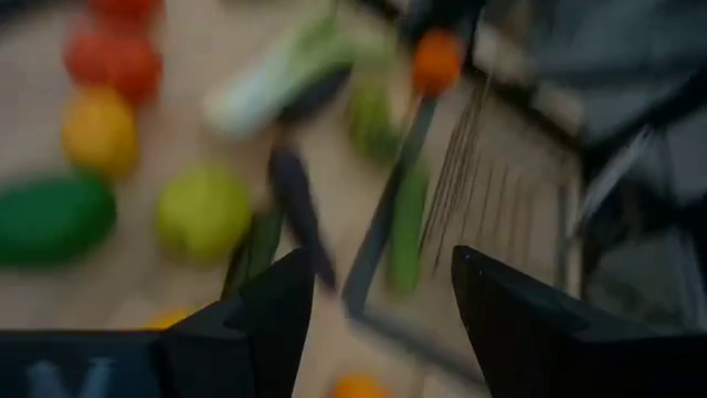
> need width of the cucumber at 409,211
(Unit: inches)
1.3 in
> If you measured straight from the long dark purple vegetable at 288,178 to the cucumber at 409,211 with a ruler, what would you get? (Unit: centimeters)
13.5 cm
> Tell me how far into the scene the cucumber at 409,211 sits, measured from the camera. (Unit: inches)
15.6 in
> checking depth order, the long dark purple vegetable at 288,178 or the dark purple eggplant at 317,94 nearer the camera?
the long dark purple vegetable
